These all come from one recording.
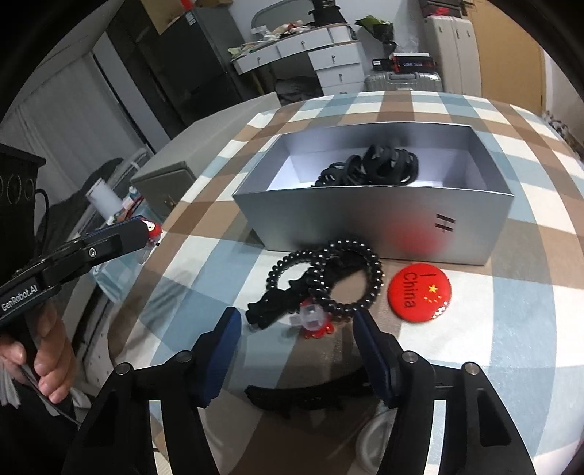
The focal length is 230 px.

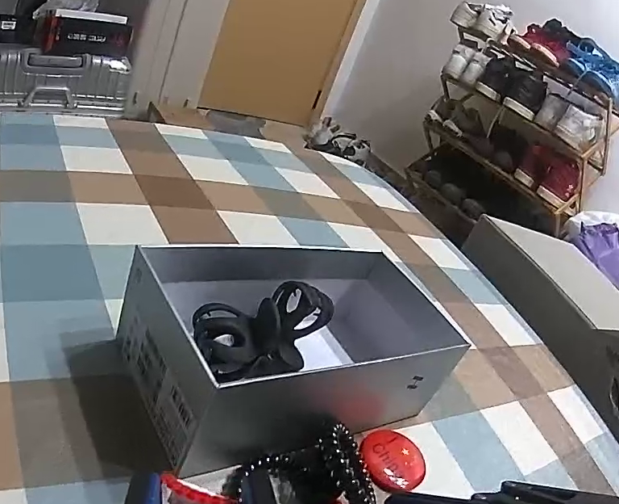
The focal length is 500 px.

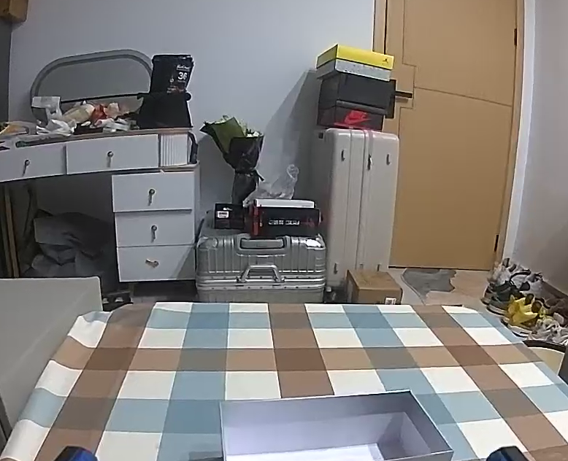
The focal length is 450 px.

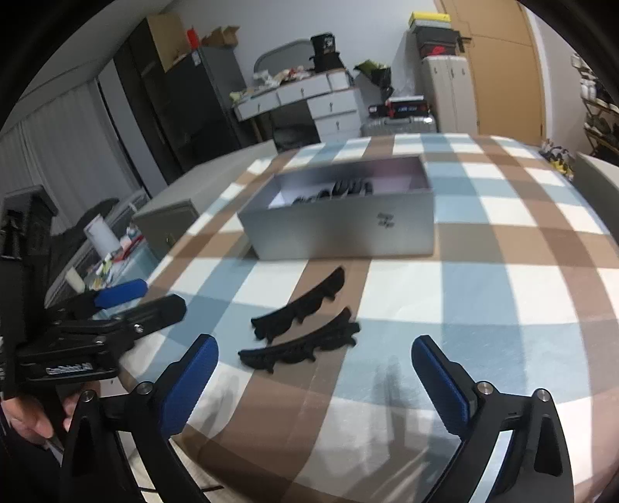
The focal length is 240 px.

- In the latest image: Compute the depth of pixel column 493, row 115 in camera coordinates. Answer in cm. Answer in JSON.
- {"value_cm": 130.3}
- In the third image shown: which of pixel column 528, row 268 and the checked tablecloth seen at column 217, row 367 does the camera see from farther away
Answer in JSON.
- {"value": "pixel column 528, row 268"}
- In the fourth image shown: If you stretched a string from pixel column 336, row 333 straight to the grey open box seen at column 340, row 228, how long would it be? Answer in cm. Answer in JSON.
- {"value_cm": 9.1}
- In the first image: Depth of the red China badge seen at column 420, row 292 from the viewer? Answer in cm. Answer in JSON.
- {"value_cm": 12.5}
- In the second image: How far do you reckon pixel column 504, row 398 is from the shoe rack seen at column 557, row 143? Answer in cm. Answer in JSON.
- {"value_cm": 131.7}
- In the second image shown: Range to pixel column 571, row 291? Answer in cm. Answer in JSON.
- {"value_cm": 58.3}
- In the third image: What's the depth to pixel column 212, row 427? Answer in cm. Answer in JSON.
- {"value_cm": 42.3}
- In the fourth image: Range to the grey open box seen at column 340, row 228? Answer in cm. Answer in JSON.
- {"value_cm": 20.4}
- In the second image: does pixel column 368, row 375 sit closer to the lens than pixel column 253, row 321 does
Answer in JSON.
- {"value": true}
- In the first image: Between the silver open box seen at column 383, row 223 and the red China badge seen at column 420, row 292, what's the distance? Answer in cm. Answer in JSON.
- {"value_cm": 4.9}
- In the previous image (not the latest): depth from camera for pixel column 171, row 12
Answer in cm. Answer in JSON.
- {"value_cm": 203.3}
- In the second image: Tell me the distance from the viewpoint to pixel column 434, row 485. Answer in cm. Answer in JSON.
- {"value_cm": 27.0}
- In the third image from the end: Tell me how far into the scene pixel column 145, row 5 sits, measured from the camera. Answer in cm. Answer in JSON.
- {"value_cm": 144.1}
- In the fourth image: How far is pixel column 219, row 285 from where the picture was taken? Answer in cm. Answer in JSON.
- {"value_cm": 25.4}
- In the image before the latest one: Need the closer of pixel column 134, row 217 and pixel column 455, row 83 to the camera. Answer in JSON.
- {"value": "pixel column 134, row 217"}
